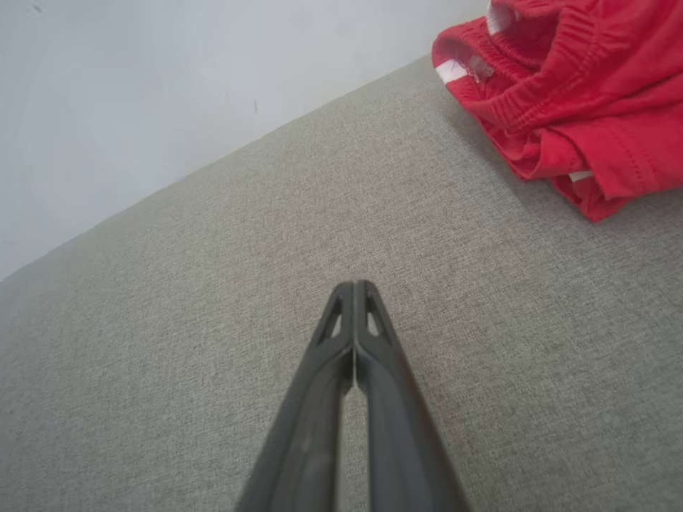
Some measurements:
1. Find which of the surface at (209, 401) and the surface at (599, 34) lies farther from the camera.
the surface at (209, 401)
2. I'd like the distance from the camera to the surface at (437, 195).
185 millimetres
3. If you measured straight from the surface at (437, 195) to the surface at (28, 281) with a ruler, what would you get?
364 millimetres
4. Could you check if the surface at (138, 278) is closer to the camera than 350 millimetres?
yes
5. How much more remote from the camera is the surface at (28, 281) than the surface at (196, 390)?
148 millimetres
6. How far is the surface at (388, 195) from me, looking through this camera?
203 millimetres
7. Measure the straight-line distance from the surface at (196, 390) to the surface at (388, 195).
143 millimetres
